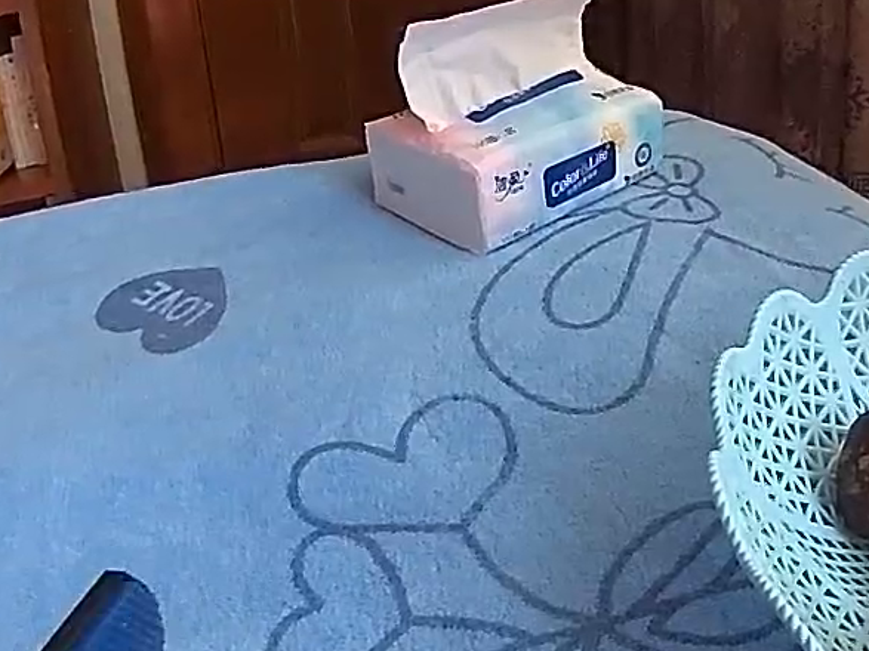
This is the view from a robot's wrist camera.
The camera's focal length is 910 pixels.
**What gripper opening do I need for the tissue box located at x=563, y=142?**
6.2 cm

**Quick question, how long is the tissue box located at x=563, y=142?**
15.0 cm

**What's the distance to the bookshelf located at x=36, y=9 from the camera position?**
102.8 cm

